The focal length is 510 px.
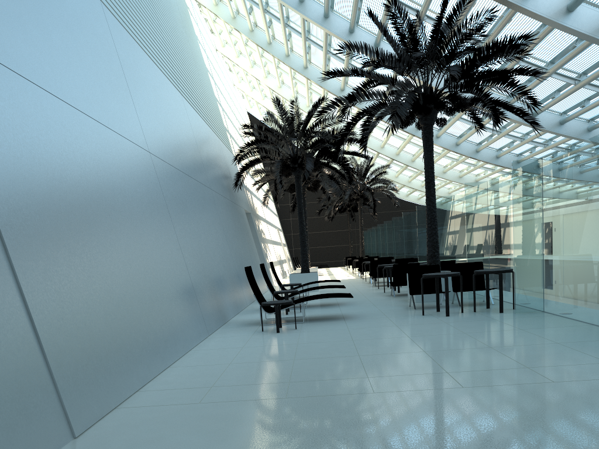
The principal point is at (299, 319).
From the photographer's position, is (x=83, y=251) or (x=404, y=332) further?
(x=404, y=332)

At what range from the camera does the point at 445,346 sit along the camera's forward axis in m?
6.60

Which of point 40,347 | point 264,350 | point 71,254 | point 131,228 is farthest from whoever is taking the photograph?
point 264,350

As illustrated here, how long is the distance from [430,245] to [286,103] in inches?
917

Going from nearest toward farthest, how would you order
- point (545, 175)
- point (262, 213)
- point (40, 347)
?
point (40, 347) < point (545, 175) < point (262, 213)

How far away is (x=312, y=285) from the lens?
17658 millimetres

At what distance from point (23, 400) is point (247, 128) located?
15945mm

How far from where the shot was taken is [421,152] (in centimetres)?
2650

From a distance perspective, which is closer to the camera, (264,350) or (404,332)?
(264,350)

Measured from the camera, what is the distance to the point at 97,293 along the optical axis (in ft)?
17.0

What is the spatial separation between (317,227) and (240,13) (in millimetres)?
20857

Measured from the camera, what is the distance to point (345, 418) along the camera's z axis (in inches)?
160

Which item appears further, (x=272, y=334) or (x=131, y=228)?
(x=272, y=334)

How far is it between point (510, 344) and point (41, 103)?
5.99 meters

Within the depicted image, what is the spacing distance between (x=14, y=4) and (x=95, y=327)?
3.43 meters

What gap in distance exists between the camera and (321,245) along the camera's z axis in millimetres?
42391

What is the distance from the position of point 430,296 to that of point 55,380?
938 centimetres

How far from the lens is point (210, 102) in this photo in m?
19.2

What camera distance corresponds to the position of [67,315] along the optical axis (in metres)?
4.46

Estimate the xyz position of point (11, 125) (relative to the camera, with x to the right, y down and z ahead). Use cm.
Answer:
(-251, -170, 446)

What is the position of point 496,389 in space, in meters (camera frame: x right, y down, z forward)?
(1.76, 0.63, 4.56)

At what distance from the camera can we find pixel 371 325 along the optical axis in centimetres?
885

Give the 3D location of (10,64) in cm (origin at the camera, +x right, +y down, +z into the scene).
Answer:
(-269, -237, 475)
